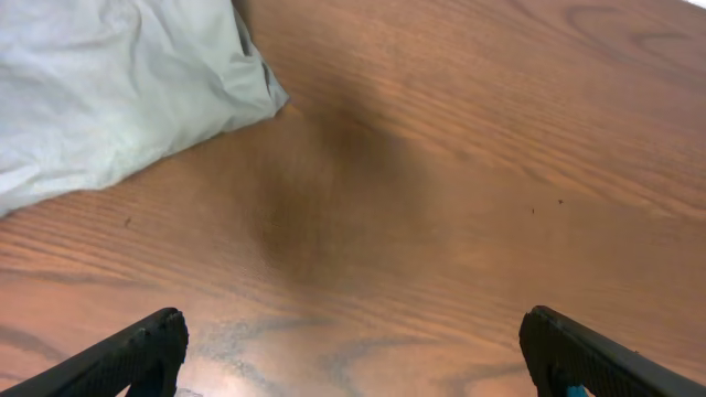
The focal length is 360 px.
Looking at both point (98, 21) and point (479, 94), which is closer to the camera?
point (98, 21)

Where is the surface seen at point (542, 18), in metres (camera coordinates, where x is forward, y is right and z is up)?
(0.455, 0.239, 0.232)

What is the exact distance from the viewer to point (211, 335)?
11.24 inches

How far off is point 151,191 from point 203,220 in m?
0.050

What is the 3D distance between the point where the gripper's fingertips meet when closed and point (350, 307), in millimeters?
226

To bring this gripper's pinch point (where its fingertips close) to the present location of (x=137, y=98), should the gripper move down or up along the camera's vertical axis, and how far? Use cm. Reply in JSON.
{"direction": "up", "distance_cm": 11.0}

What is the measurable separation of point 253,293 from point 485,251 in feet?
0.731

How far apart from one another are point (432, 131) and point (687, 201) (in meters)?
0.327

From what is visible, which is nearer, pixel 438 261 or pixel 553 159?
pixel 438 261

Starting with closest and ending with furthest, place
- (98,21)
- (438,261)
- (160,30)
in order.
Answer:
(98,21)
(160,30)
(438,261)

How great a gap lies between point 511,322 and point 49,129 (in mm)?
409

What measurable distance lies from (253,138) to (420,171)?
0.166 meters

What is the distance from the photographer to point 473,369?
321 mm

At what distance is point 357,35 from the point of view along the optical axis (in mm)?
390

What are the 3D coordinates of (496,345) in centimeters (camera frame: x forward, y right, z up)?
(33.1, 13.1, -13.6)

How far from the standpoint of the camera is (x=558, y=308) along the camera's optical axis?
354 millimetres

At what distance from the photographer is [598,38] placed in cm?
46.6

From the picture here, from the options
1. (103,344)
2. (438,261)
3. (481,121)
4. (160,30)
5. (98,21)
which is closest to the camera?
(103,344)

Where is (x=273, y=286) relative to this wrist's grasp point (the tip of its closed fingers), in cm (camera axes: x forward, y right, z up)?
(21.0, -6.9, -4.0)

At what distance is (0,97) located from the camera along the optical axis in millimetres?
240

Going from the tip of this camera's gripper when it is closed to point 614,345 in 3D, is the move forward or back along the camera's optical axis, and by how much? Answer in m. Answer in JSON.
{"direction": "back", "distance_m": 0.025}

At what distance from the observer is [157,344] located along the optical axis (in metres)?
0.082

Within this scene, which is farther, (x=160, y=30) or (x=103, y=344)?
(x=160, y=30)

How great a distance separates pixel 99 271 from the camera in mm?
281

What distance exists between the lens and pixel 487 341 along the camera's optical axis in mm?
330

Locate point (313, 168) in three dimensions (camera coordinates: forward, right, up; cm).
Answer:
(34.0, -3.9, 2.9)

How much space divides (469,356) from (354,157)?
0.213 metres
